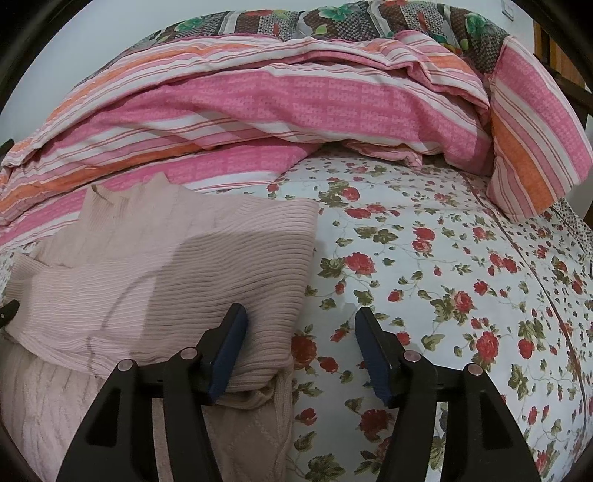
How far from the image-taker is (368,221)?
0.624 feet

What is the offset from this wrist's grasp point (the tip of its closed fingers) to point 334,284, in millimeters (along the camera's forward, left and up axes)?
(13, -20, 17)

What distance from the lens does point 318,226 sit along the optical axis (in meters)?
0.185

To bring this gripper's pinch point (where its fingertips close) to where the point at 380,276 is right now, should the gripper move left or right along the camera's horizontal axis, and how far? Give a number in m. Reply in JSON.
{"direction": "right", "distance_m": 0.052}

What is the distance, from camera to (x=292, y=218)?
15.4cm

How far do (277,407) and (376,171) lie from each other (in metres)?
0.276

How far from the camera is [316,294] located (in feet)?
0.448

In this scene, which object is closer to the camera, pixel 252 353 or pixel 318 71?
pixel 252 353

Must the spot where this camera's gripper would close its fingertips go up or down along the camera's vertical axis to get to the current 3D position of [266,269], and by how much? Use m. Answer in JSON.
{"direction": "up", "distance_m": 0.027}

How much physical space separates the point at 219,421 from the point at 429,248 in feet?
0.602

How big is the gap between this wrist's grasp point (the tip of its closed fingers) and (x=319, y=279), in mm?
27

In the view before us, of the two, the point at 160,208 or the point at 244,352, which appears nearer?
the point at 244,352

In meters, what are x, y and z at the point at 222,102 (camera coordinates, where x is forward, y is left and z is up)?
(0.207, 0.089, 0.170)

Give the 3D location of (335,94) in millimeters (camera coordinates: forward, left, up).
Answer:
(216, -40, 183)

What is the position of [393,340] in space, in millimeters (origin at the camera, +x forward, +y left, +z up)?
(83, -38, -36)

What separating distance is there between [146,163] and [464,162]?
49.2 centimetres

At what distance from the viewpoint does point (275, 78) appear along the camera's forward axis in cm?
20.5

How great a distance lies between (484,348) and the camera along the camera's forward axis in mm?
95

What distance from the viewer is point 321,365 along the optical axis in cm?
10.1

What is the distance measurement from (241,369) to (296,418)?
0.033 meters

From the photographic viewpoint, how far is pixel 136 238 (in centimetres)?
16.8

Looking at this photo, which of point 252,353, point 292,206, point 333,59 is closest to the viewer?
point 252,353

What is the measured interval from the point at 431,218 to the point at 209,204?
214 mm

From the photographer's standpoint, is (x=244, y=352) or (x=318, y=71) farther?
(x=318, y=71)

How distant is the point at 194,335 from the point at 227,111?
0.761ft

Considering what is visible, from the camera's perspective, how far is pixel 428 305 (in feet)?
0.411

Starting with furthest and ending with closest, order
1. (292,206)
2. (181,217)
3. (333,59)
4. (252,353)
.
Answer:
(333,59), (181,217), (292,206), (252,353)
